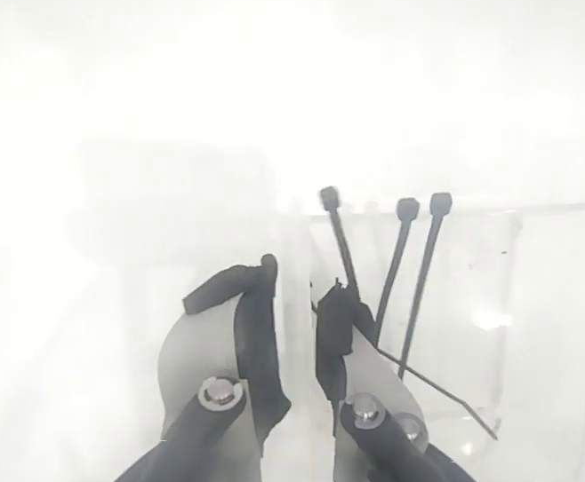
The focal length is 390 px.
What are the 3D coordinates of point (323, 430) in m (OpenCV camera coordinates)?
(0.013, 0.081, 0.155)

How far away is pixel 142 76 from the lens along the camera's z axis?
0.138 metres

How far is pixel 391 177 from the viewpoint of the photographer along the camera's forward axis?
0.148m

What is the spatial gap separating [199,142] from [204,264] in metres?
0.041

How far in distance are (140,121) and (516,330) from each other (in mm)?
162

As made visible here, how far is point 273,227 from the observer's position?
145mm

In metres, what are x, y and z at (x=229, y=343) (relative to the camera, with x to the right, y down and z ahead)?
(-0.016, 0.027, 0.100)

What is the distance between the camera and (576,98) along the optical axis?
15.2 cm

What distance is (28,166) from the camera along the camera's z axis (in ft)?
0.447

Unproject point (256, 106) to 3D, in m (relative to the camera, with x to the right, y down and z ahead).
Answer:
(-0.012, -0.042, 0.142)

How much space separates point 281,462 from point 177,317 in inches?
2.99

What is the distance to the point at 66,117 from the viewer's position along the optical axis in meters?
0.137

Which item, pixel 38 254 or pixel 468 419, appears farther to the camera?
pixel 468 419

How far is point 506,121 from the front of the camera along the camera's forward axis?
0.492 feet

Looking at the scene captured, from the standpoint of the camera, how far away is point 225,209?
143mm

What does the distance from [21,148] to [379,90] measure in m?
0.118

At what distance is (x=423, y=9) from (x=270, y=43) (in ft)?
0.168

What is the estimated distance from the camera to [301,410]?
0.501 ft

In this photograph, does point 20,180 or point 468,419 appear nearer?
point 20,180

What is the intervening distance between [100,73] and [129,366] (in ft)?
0.323
